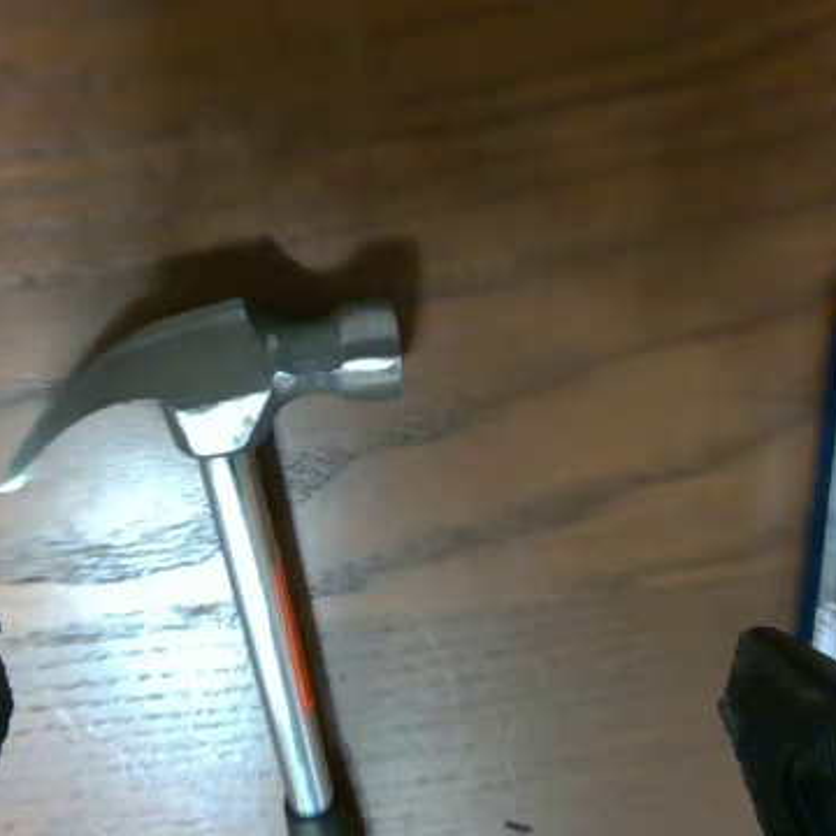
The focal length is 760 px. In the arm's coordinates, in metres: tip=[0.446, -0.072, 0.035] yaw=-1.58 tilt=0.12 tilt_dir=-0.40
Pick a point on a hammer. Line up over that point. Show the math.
Hammer: pixel (224, 361)
Spot straight below the gripper: (349, 523)
Gap right in the picture ~ -0.019 m
Gap up in the picture ~ 0.035 m
Picture right, in the arm's axes = (cos(yaw), sin(yaw)) = (cos(-1.58), sin(-1.58)) = (-0.009, -1.000)
Picture up, in the arm's axes = (-sin(yaw), cos(yaw)) = (1.000, -0.009)
Move = gap right * picture right + gap up * picture up = -0.019 * (-0.009, -1.000) + 0.035 * (1.000, -0.009) = (0.035, 0.019) m
Goal = tip + move = (0.446, -0.072) + (0.035, 0.019) = (0.481, -0.053) m
Distance to move = sqrt(0.035**2 + 0.019**2) = 0.040 m
Lined up already (within 0.02 m)? 0.040 >= 0.02, so no
